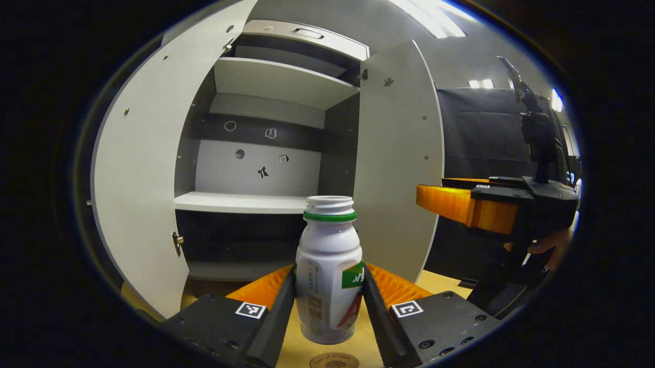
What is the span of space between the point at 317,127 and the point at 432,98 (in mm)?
539

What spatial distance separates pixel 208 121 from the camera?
0.496 metres

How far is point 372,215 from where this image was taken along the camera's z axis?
1.407ft

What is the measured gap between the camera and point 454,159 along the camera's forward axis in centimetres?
90.8

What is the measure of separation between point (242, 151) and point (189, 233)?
40.0cm

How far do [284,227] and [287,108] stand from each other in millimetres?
582

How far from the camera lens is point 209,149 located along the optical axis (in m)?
0.518

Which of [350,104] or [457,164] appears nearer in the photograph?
[350,104]

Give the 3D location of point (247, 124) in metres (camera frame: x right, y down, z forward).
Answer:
(-0.315, -0.270, 0.581)

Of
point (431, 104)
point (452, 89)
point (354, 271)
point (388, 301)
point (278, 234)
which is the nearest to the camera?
point (388, 301)

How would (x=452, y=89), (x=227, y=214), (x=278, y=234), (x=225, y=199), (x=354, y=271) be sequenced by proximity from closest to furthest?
(x=354, y=271) → (x=225, y=199) → (x=227, y=214) → (x=278, y=234) → (x=452, y=89)

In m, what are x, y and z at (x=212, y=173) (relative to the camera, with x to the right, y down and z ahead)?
(-0.437, -0.045, 0.536)

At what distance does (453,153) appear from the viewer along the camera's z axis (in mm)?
913

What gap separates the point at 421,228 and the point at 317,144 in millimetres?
587

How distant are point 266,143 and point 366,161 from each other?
409mm

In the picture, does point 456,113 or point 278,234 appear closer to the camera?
point 278,234

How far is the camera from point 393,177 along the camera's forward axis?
14.85 inches

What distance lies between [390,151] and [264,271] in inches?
19.57

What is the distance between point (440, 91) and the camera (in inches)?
38.15

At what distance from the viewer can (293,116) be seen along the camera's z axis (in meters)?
0.670

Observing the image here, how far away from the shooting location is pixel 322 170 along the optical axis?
726 mm

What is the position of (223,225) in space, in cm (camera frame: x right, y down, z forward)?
(-40.5, 18.4, 55.5)

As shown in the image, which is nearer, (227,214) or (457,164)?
(227,214)
